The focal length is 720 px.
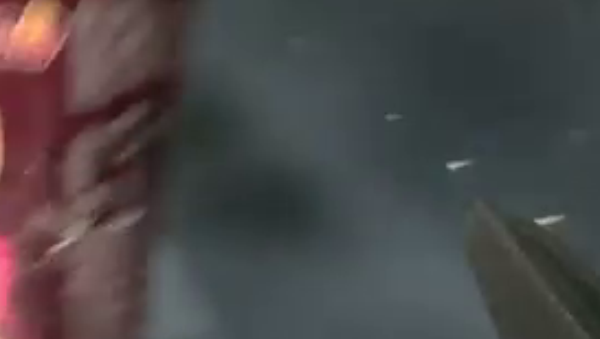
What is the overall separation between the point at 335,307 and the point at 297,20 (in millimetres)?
211

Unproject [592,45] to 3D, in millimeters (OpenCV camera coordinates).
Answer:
(121, -52, 346)

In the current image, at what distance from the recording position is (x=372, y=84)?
0.441 m

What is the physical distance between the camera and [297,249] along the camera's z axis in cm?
38.4

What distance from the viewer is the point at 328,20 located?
0.467 meters

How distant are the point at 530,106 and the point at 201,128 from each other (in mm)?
190

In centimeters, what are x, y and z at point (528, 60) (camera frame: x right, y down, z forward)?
(10.2, -4.9, 36.7)

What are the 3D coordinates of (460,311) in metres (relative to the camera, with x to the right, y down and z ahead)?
(0.076, 0.070, 0.369)

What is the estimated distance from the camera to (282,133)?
46.7cm

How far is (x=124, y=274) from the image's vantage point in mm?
185

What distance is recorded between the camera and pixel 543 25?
1.185 ft

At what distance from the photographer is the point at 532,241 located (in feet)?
0.378

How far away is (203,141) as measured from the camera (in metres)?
0.447

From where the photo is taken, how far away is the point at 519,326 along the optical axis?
0.112m

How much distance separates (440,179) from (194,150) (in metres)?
0.141

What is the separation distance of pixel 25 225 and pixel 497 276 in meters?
0.104

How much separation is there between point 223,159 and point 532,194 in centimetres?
16.8

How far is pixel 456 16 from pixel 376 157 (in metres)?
0.087
